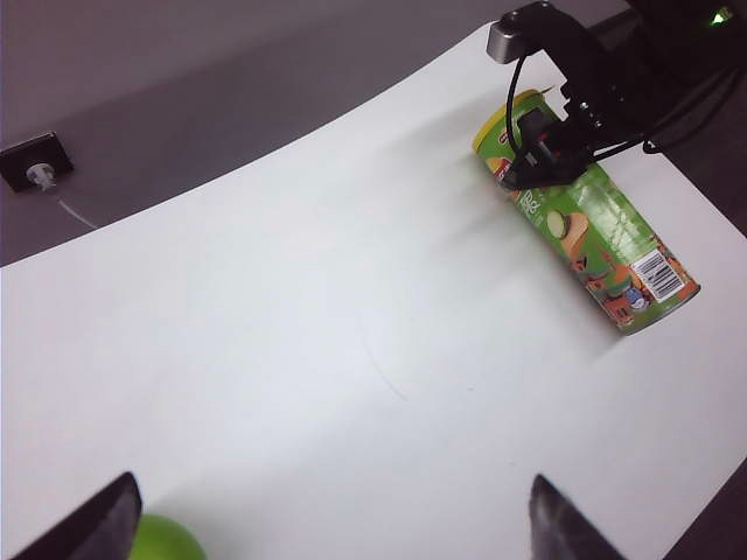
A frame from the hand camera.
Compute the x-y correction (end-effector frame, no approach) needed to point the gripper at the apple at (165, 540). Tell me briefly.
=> Roughly 106 mm left and 175 mm down.
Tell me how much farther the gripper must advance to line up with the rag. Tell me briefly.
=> I can't find the rag in this picture.
